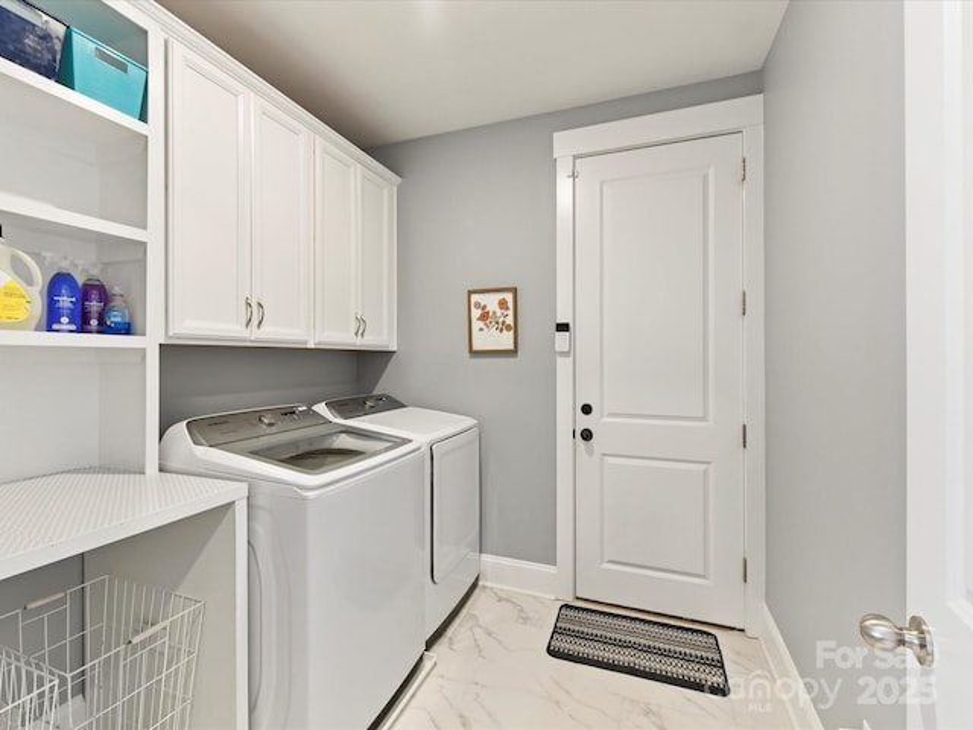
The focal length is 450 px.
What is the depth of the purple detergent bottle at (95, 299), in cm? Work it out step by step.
Edge pixels: (95, 265), (95, 333)
Real span ≈ 21.0 cm
Apparent span = 333 - 265 = 68 px
Distance = focal length × real span / apparent span = 450 × 21.0 / 68 = 139.0 cm
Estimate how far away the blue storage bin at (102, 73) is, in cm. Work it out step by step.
Edge pixels: (61, 53), (145, 96)
Real span ≈ 27.7 cm
Apparent span = √((145 - 61)² + (96 - 53)²) = 94 px
Distance = focal length × real span / apparent span = 450 × 27.7 / 94 = 132.6 cm
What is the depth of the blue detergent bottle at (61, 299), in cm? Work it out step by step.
Edge pixels: (64, 257), (63, 332)
Real span ≈ 22.0 cm
Apparent span = √((64 - 63)² + (332 - 257)²) = 75 px
Distance = focal length × real span / apparent span = 450 × 22.0 / 75 = 132.0 cm
